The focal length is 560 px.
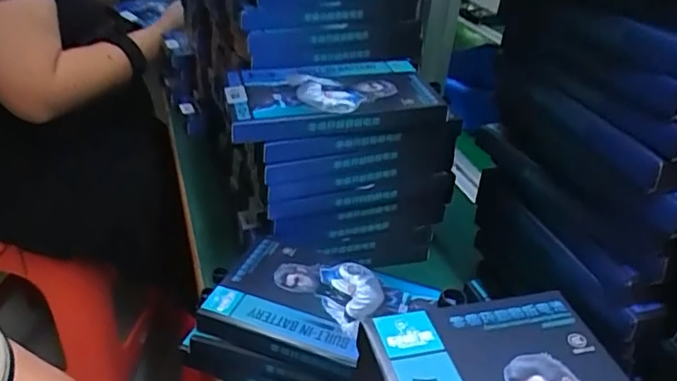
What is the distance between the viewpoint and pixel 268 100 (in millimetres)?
426

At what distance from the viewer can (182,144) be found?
67.9cm

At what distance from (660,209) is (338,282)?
213 millimetres

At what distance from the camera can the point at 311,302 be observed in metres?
0.391

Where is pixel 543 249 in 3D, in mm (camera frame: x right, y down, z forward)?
(137, 39, 377)

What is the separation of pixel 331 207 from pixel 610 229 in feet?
0.707

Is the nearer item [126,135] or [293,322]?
[293,322]

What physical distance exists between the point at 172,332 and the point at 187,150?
562 mm

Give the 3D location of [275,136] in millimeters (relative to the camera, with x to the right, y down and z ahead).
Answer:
(-45, -38, 401)

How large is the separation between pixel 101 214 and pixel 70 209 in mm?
39

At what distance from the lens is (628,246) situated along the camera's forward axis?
0.307 m

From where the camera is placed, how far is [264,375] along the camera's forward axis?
0.379 metres

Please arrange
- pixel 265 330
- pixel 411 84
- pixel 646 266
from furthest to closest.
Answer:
pixel 411 84 → pixel 265 330 → pixel 646 266

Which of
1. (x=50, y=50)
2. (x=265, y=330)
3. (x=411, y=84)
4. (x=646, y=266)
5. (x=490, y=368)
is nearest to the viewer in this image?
(x=490, y=368)

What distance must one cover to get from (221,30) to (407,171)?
0.755 ft

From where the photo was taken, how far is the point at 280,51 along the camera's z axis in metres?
0.481

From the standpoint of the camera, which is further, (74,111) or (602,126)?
(74,111)

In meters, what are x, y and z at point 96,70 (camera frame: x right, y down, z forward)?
(-0.328, -0.163, 0.763)

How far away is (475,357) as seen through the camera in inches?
8.88

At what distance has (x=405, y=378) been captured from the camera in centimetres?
21.4

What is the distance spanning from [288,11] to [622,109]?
275mm

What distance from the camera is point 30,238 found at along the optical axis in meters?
0.791

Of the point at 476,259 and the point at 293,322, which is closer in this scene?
the point at 293,322
